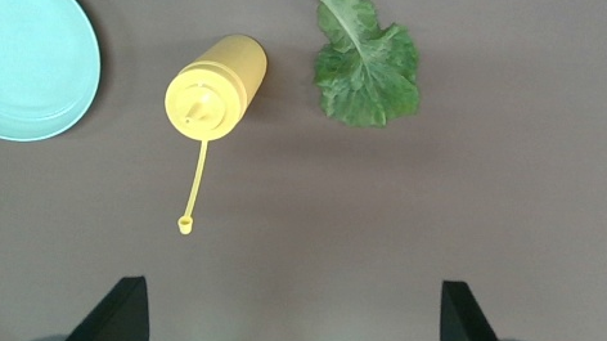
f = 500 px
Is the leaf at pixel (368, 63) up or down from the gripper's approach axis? Up.
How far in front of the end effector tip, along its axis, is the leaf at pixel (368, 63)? 39.0 centimetres.
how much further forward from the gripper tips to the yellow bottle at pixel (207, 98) 23.8 centimetres.
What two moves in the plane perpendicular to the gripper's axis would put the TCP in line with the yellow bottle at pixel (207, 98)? Left 8.6 centimetres; up 4.2 centimetres.
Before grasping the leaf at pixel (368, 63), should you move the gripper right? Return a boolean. True
